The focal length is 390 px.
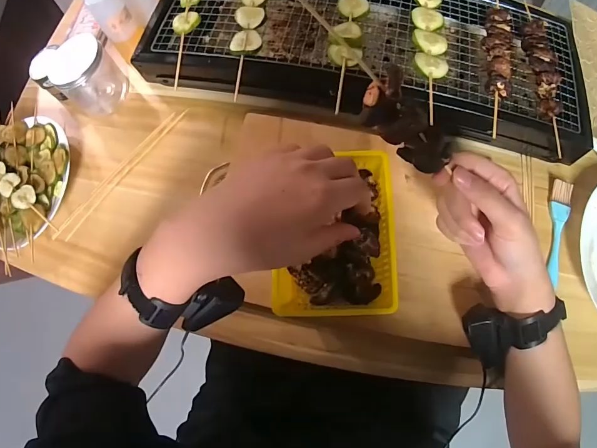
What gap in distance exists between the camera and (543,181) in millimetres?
432

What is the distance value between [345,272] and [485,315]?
0.497 ft

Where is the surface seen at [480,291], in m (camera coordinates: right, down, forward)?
(0.205, 0.077, 0.394)

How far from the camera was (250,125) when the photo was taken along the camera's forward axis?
1.496 ft

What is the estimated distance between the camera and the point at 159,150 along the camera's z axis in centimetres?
47.1

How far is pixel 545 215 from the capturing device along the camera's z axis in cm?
42.6

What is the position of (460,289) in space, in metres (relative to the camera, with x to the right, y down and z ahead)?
(0.180, 0.074, 0.397)

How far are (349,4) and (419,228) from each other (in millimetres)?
286

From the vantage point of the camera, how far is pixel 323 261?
0.376 m

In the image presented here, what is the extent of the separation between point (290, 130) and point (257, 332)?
23.4cm

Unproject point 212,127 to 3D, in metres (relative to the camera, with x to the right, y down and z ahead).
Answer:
(-0.110, -0.123, 0.473)

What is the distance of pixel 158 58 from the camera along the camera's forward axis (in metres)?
0.448

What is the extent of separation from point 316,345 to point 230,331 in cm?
9.4

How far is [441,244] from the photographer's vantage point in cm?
41.1

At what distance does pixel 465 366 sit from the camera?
0.387m

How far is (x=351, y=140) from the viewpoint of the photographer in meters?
0.438
